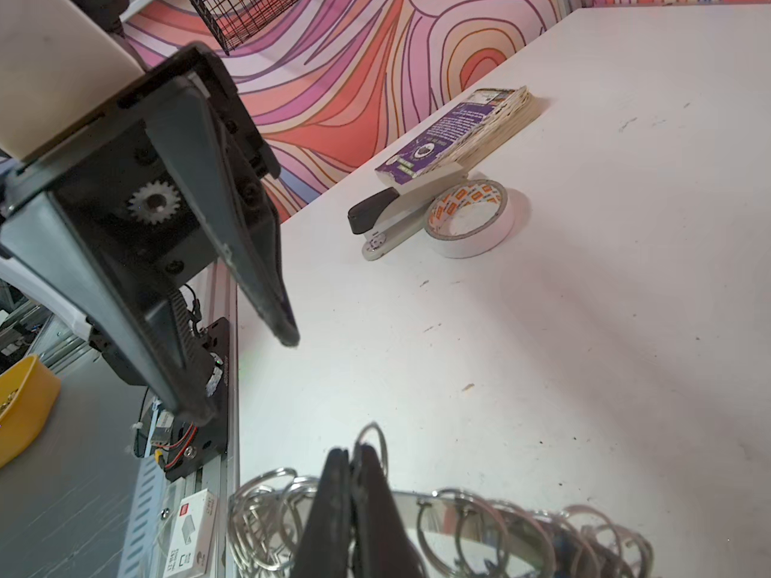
### Would turning the camera right reduce the error in centring the small white box at <190, 543>?
no

### If the next step is grabbing the tape roll, which way, left or right in the camera image, should the gripper head?
right

